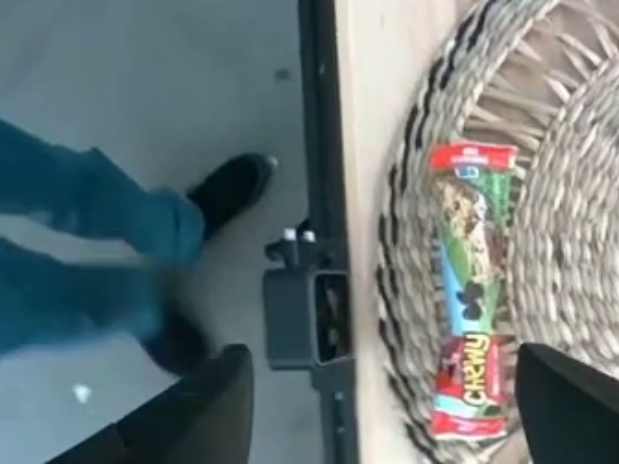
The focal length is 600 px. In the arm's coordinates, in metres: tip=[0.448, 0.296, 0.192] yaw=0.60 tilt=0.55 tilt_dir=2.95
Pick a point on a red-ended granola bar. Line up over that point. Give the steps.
Red-ended granola bar: at (473, 289)
Spot straight below the gripper: (522, 323)
Gap right in the image ≈ -0.018 m
Gap up in the image ≈ 0.016 m
Image right, in the arm's axes = (cos(yaw), sin(yaw)) = (cos(0.60), sin(0.60)) = (0.825, 0.565)
Image up, in the arm's axes = (-sin(yaw), cos(yaw)) = (-0.565, 0.825)
Move = gap right * image right + gap up * image up = -0.018 * (0.825, 0.565) + 0.016 * (-0.565, 0.825) = (-0.024, 0.003) m
Target = tip + move = (0.448, 0.296) + (-0.024, 0.003) = (0.424, 0.299) m
Distance to move = sqrt((-0.024)^2 + 0.003^2) = 0.024 m
Already lined up (within 0.02 m)? 0.024 >= 0.02, so no
